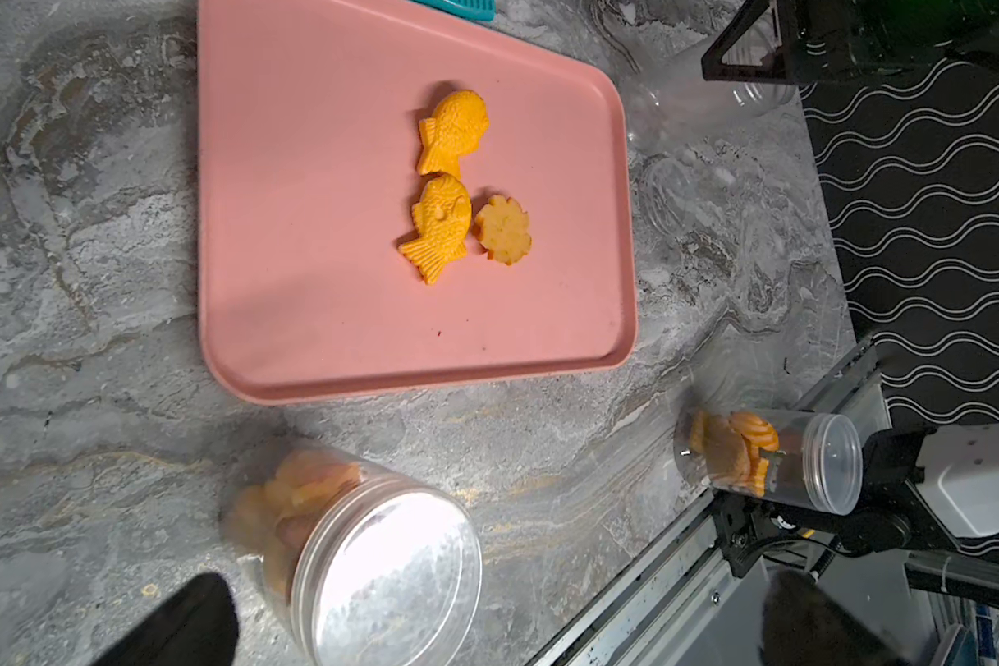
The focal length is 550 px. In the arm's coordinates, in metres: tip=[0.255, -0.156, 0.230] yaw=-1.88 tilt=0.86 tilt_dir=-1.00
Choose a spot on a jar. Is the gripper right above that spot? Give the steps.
Jar: at (359, 551)
Where the gripper would land: (237, 471)
Error right in the picture ≈ 0.011 m
Error up in the picture ≈ -0.010 m
Picture right, in the arm's axes = (cos(yaw), sin(yaw)) = (cos(-1.88), sin(-1.88)) = (-0.304, -0.953)
Picture up, in the arm's axes = (-sin(yaw), cos(yaw)) = (0.953, -0.304)
Move = error right × picture right + error up × picture up = 0.011 × (-0.304, -0.953) + (-0.010) × (0.953, -0.304) = (-0.013, -0.007) m
Goal = tip + move = (0.255, -0.156) + (-0.013, -0.007) = (0.242, -0.163) m
Length of the move = √((-0.013)² + (-0.007)²) = 0.015 m
Lined up (within 0.02 m)? 0.015 < 0.02, so yes
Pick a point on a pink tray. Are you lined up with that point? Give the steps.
Pink tray: at (327, 62)
Where the gripper would land: (237, 471)
Error right in the picture ≈ 0.031 m
Error up in the picture ≈ 0.207 m
Picture right, in the arm's axes = (cos(yaw), sin(yaw)) = (cos(-1.88), sin(-1.88)) = (-0.304, -0.953)
Picture up, in the arm's axes = (-sin(yaw), cos(yaw)) = (0.953, -0.304)
Move = error right × picture right + error up × picture up = 0.031 × (-0.304, -0.953) + 0.207 × (0.953, -0.304) = (0.188, -0.092) m
Goal = tip + move = (0.255, -0.156) + (0.188, -0.092) = (0.443, -0.248) m
Length of the move = √(0.188² + (-0.092)²) = 0.209 m
Lined up (within 0.02 m)? 0.209 ≥ 0.02, so no
